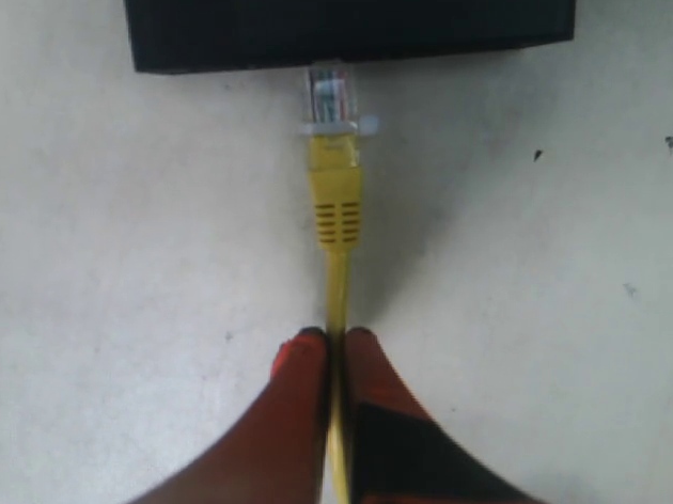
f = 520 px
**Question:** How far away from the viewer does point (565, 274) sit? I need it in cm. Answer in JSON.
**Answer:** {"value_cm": 13.9}

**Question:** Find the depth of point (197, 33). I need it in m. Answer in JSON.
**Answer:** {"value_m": 0.095}

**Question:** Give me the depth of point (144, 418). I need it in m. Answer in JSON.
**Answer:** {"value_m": 0.139}

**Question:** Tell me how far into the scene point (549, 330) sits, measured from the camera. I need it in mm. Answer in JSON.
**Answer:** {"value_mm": 143}

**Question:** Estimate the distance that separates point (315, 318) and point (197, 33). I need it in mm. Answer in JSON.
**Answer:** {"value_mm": 73}

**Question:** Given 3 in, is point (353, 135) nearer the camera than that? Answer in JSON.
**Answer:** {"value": false}

